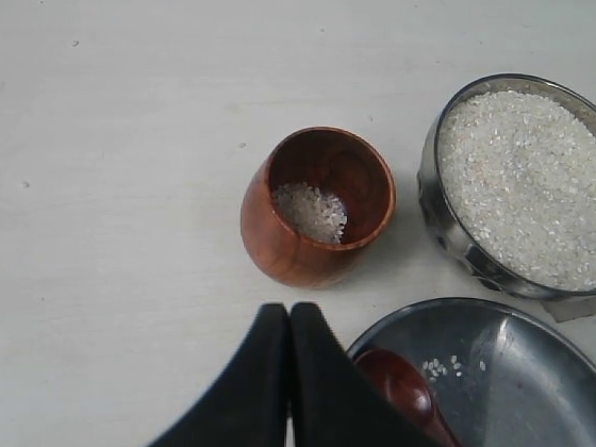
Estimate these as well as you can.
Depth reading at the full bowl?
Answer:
Somewhere near 29.4 centimeters.
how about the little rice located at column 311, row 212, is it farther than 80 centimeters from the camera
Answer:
no
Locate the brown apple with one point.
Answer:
This photo doesn't show any brown apple.
